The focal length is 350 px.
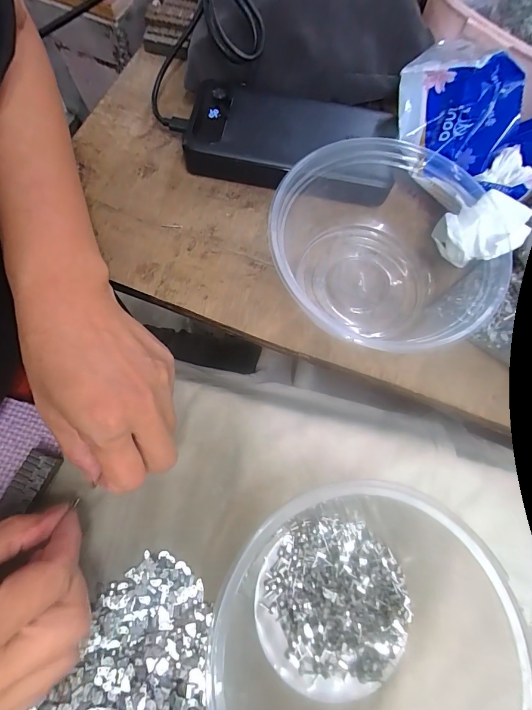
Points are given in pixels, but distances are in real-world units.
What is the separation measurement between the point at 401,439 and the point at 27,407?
26.6 cm

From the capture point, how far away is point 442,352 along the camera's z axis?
0.24 metres

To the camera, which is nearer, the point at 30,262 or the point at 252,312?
the point at 30,262

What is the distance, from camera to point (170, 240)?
25.5cm

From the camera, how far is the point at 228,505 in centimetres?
23.1

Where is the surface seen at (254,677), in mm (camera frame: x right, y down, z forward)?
(-7, 191, 210)

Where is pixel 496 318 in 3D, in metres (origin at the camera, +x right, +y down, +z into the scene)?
(0.148, -0.024, 0.228)

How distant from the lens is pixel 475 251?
0.721 ft

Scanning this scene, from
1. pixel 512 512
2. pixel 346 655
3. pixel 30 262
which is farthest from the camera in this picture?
pixel 512 512

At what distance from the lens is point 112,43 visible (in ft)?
1.36

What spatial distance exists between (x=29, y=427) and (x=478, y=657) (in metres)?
0.31

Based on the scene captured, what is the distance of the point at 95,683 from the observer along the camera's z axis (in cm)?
19.2

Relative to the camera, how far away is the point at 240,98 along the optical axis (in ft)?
0.86

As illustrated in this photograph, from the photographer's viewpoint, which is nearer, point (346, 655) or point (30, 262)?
point (30, 262)

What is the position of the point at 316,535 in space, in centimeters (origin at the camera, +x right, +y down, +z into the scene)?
(3.3, 11.9, 23.4)

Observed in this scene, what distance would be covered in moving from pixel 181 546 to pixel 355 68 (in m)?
0.36

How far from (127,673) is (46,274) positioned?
0.726 feet

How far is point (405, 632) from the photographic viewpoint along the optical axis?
219mm

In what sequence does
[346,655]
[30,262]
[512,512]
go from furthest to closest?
[512,512]
[346,655]
[30,262]

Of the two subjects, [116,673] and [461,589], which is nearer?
[116,673]

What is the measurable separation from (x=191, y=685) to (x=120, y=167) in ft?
1.14

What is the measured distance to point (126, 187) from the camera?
0.27 metres

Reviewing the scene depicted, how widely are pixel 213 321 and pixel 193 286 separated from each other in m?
0.03
